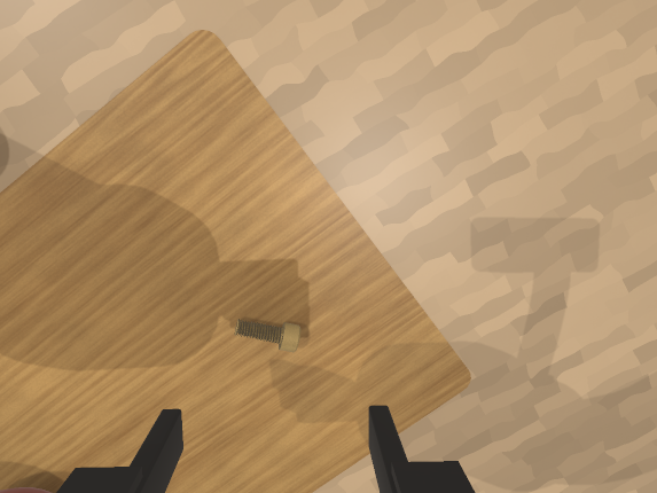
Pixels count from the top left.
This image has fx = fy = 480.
The image puts the bolt at [272, 334] at a depth of 21 cm.
The distance from the camera to the surface at [577, 87] is 21 cm.
The straight-line distance between the surface at [577, 87] and the bolt at [272, 334] is 17 cm.
Of the surface at [315, 373] and the surface at [78, 111], the one with the larger depth is the surface at [315, 373].
The distance from the camera to the surface at [104, 90] is 18 cm.
The surface at [188, 150] lies at a distance from the surface at [104, 90] of about 4 cm.
As far as I can tell, the surface at [580, 120] is 21 cm from the camera.
The range from the camera to the surface at [188, 150] is 19 cm.
